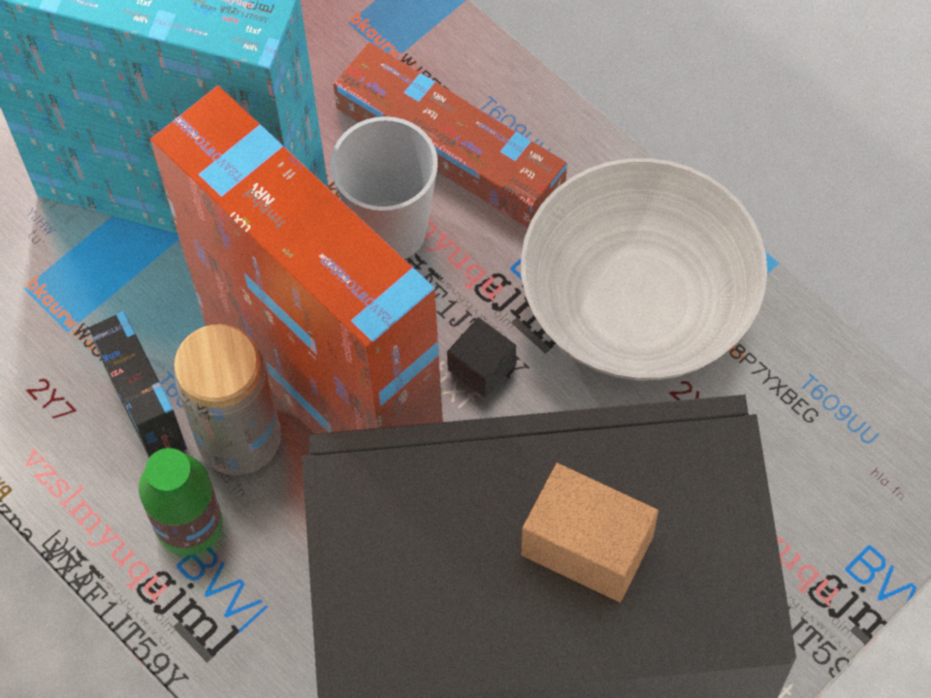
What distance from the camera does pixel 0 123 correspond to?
5.360 ft

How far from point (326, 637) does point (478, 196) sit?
0.46 metres

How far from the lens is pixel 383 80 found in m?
1.60

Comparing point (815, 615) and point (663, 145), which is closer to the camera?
point (815, 615)

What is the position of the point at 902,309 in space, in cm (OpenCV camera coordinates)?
(44.0, -4.0, 212.4)

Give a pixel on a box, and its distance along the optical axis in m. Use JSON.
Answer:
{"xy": [453, 133], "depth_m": 1.581}

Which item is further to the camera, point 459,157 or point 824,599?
point 459,157

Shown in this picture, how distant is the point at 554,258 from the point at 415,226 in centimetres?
10.6

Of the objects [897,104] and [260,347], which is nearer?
[260,347]

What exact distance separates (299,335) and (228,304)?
11.4cm

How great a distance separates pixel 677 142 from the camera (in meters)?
2.25

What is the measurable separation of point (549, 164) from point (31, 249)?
394mm

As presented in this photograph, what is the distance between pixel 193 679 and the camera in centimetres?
144.9

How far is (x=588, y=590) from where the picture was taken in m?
1.27

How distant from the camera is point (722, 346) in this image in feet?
4.93

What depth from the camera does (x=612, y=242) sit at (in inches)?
62.04

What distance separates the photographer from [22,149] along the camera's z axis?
5.051 feet

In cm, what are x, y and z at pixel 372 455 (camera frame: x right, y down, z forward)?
(-5.7, 6.6, 130.9)
